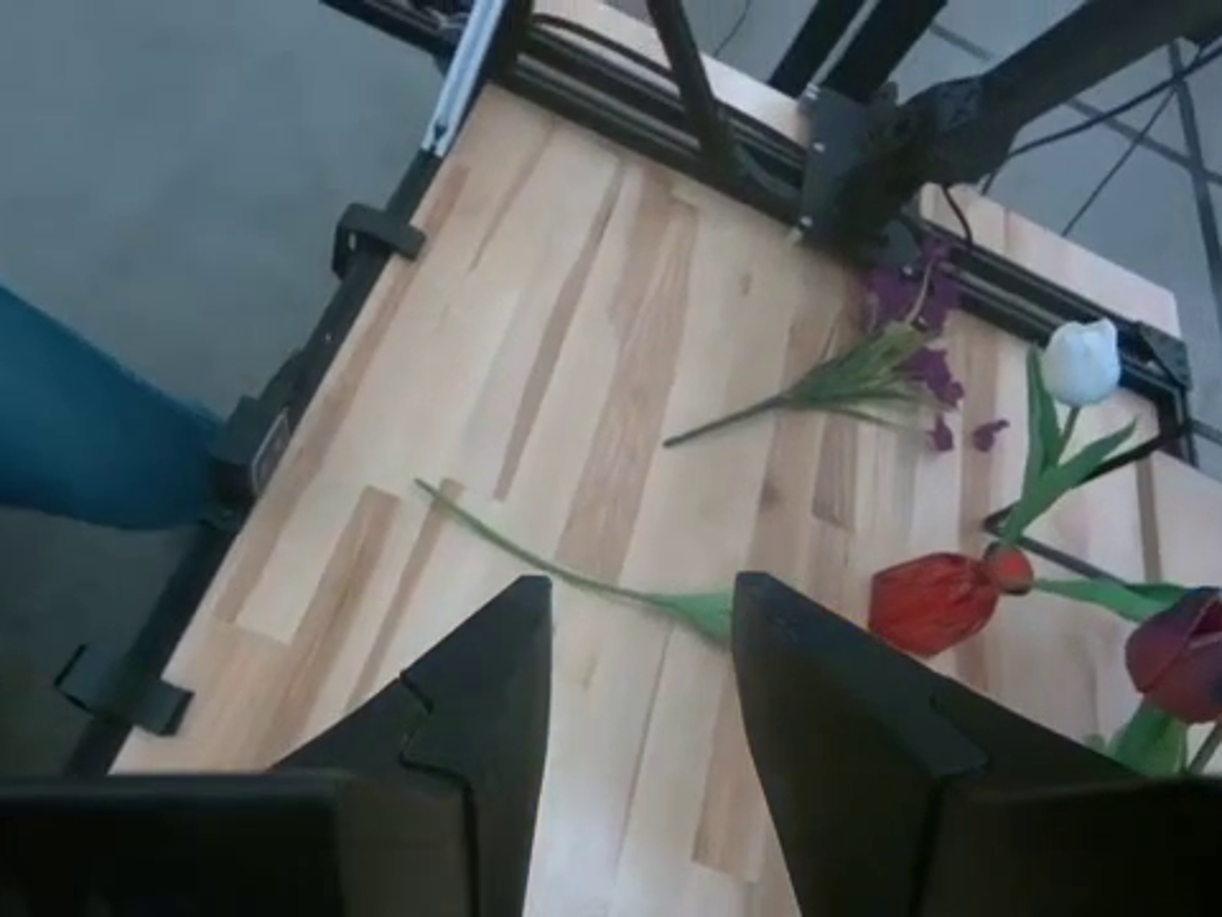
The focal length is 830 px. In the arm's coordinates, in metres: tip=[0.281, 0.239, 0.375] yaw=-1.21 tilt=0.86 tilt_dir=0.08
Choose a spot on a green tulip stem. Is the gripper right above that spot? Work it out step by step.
Green tulip stem: pixel (1210, 750)
Going straight down, the gripper lands at: (361, 805)
Gap right in the picture: about 0.291 m
Gap up in the picture: about 0.008 m
Picture right, in the arm's axes = (cos(yaw), sin(yaw)) = (cos(-1.21), sin(-1.21)) = (0.353, -0.936)
Picture up, in the arm's axes = (-sin(yaw), cos(yaw)) = (0.936, 0.353)
Move = gap right * picture right + gap up * picture up = 0.291 * (0.353, -0.936) + 0.008 * (0.936, 0.353) = (0.110, -0.270) m
New position = tip + move = (0.281, 0.239) + (0.110, -0.270) = (0.391, -0.031) m
Length of the move = sqrt(0.110^2 + (-0.270)^2) = 0.292 m
Lined up (within 0.02 m)? 0.292 >= 0.02, so no
